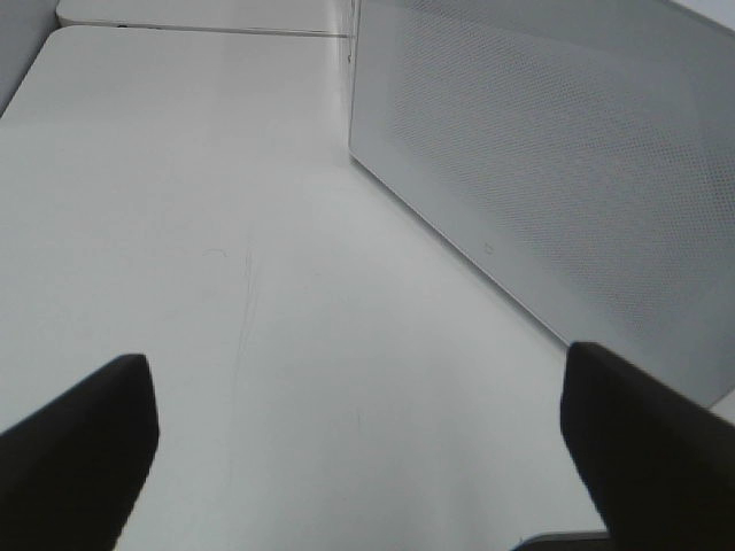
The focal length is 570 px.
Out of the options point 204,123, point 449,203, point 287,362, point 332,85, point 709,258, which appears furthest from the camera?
point 332,85

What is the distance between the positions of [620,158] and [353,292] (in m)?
0.208

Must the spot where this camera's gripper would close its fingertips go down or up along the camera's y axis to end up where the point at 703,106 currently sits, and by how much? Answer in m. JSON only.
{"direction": "up", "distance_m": 0.096}

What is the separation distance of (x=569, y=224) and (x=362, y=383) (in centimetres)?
16.7

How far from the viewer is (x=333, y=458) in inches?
13.63

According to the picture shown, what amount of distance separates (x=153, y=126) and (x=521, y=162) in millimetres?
355

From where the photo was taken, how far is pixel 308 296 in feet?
1.386

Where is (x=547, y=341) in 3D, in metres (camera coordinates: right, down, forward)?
(0.131, 0.066, 0.410)

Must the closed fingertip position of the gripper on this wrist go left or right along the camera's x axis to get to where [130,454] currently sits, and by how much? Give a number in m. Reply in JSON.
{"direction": "left", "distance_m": 0.044}

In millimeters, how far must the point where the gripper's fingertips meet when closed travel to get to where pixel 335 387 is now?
263

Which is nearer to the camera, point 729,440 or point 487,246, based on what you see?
point 729,440

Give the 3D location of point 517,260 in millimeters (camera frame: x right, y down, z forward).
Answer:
(108, 7, 401)

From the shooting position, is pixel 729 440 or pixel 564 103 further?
pixel 564 103

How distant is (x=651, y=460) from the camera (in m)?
0.090

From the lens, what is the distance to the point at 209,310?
409 millimetres

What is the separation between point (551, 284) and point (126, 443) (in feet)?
1.068

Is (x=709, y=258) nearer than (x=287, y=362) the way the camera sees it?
Yes

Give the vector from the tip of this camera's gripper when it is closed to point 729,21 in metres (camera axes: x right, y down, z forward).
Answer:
(0.150, -0.126, 0.114)

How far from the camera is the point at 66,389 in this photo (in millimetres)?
365

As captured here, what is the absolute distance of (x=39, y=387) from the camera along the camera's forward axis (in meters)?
0.365

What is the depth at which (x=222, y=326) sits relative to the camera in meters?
0.401

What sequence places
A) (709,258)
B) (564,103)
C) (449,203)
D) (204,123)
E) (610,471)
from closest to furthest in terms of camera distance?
(610,471) → (709,258) → (564,103) → (449,203) → (204,123)

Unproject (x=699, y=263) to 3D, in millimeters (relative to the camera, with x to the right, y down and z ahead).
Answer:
(168, 7, 288)

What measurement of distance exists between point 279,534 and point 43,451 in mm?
269

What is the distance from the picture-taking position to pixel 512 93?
1.105 feet

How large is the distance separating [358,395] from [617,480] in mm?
282

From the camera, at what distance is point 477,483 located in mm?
342
